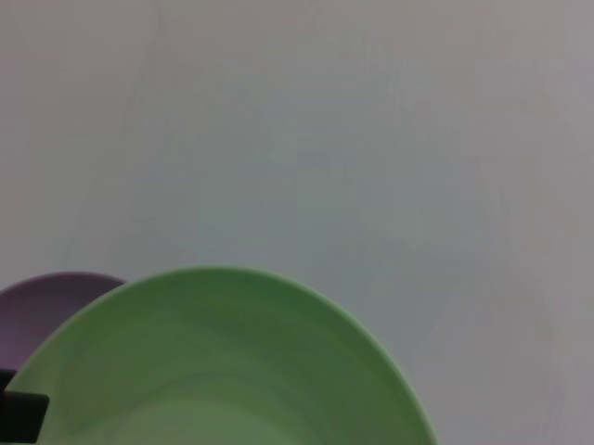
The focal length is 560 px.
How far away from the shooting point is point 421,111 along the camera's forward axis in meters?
0.586

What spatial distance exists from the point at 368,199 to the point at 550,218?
0.173 m

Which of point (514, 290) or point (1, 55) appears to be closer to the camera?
point (514, 290)

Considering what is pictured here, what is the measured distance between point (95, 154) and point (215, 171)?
5.60 inches

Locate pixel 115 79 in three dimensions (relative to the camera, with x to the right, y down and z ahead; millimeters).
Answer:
(-216, -167, 652)

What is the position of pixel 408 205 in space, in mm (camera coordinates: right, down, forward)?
(106, -19, 563)

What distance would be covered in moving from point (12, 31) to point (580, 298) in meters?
0.699

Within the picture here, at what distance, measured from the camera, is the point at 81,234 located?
0.610 m

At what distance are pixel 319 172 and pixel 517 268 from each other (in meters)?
0.214

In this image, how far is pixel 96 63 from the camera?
661 millimetres

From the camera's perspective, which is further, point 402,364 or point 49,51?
point 49,51

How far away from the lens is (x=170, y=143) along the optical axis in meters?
0.621

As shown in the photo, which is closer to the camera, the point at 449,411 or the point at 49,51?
the point at 449,411

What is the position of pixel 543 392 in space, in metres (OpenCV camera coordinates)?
(0.213, 0.150, 0.504)

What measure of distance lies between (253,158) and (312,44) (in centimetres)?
14.6

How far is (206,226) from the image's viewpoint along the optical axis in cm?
59.0

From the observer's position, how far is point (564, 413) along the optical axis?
0.497 m

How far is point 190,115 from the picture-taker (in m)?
0.626

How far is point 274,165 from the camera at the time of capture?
0.596 meters

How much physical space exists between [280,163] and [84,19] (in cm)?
31.1

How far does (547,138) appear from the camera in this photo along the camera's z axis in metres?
0.558
